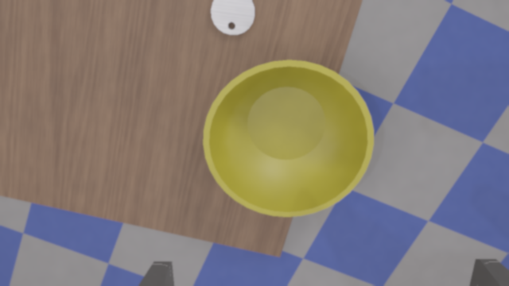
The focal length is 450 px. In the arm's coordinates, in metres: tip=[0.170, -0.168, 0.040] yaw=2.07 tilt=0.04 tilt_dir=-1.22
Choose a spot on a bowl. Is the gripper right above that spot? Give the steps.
Bowl: at (288, 138)
Where the gripper would land: (297, 115)
Offset right in the picture ≈ -0.005 m
Offset up in the picture ≈ -0.014 m
Picture right, in the arm's axes = (cos(yaw), sin(yaw)) = (cos(2.07), sin(2.07)) = (-0.479, 0.878)
Picture up, in the arm's axes = (-sin(yaw), cos(yaw)) = (-0.878, -0.479)
Move = offset right × picture right + offset up × picture up = -0.005 × (-0.479, 0.878) + (-0.014) × (-0.878, -0.479) = (0.015, 0.002) m
New position = tip + move = (0.170, -0.168) + (0.015, 0.002) = (0.185, -0.166) m
Distance to move = √(0.015² + 0.002²) = 0.015 m
Lined up (within 0.02 m)? 0.015 < 0.02, so yes
